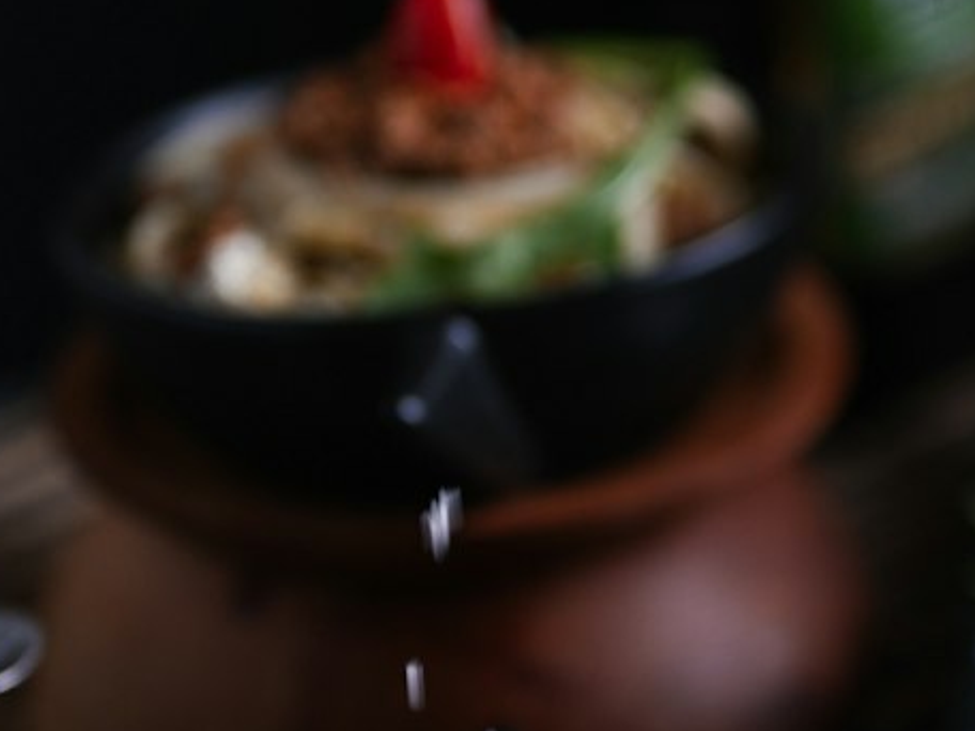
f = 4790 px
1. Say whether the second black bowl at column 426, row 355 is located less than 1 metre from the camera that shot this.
yes
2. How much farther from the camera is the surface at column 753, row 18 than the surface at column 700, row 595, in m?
About 0.139 metres further away.
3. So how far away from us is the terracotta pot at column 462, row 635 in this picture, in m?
Close to 0.893 metres.
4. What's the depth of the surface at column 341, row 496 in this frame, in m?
The surface at column 341, row 496 sits about 0.897 metres away.
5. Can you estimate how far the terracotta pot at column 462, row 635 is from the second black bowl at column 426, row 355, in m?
Roughly 0.069 metres.
